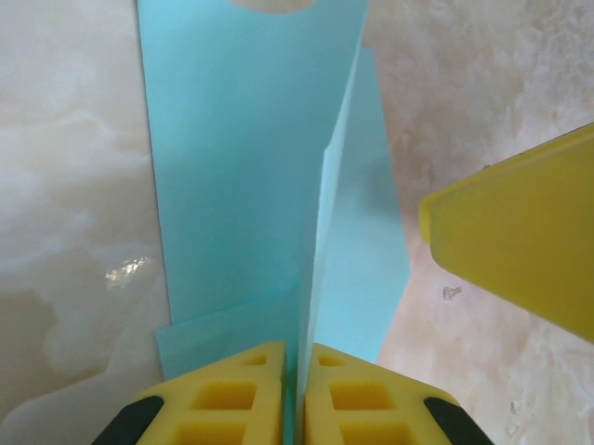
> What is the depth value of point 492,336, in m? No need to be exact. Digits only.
0.18
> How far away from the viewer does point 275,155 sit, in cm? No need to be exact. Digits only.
12
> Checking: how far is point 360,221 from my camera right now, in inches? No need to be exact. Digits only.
5
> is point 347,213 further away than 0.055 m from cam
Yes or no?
yes
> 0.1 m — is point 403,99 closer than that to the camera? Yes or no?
no
